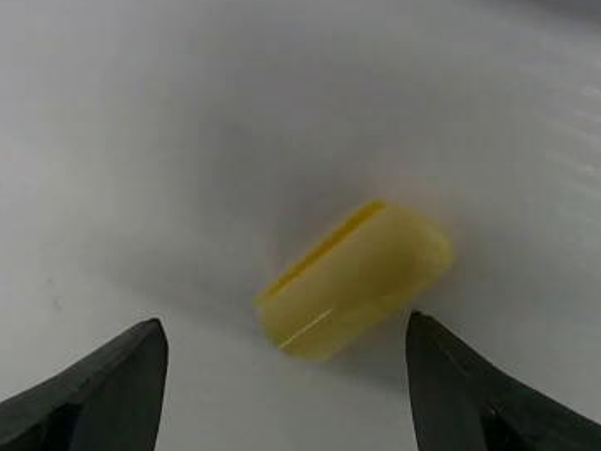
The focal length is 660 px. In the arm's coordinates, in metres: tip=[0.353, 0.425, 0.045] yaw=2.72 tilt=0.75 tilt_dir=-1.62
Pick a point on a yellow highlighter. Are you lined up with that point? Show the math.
Yellow highlighter: pixel (384, 251)
Going straight down, the gripper lands at: (294, 324)
Gap right in the picture ≈ 0.021 m
Gap up in the picture ≈ 0.018 m
Picture right, in the arm's axes = (cos(yaw), sin(yaw)) = (cos(2.72), sin(2.72)) = (-0.912, 0.409)
Picture up, in the arm's axes = (-sin(yaw), cos(yaw)) = (-0.409, -0.912)
Move = gap right * picture right + gap up * picture up = 0.021 * (-0.912, 0.409) + 0.018 * (-0.409, -0.912) = (-0.027, -0.008) m
New position = tip + move = (0.353, 0.425) + (-0.027, -0.008) = (0.326, 0.417) m
Length of the move = sqrt((-0.027)^2 + (-0.008)^2) = 0.028 m
Lined up (within 0.02 m)? 0.028 >= 0.02, so no
